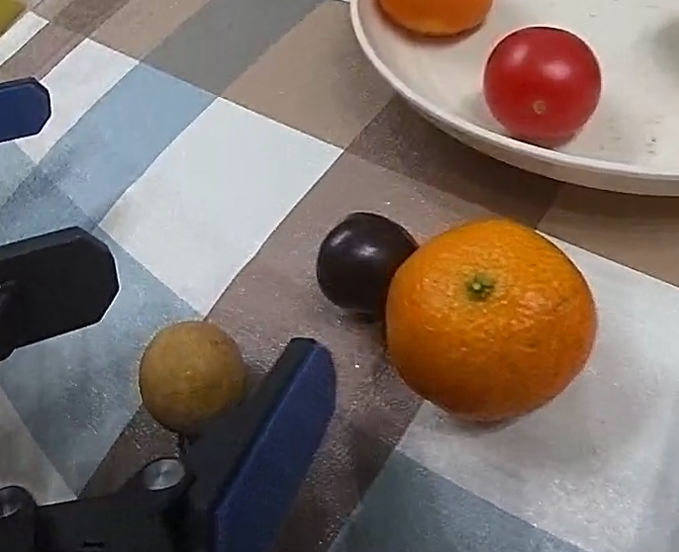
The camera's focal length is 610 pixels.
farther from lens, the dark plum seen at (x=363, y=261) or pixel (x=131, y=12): pixel (x=131, y=12)
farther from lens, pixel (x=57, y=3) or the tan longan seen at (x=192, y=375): pixel (x=57, y=3)
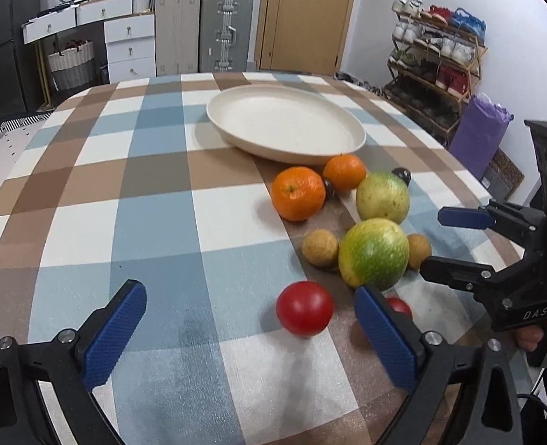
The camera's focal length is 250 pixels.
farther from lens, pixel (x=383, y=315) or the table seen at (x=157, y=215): the table seen at (x=157, y=215)
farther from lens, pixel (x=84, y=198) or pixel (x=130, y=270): pixel (x=84, y=198)
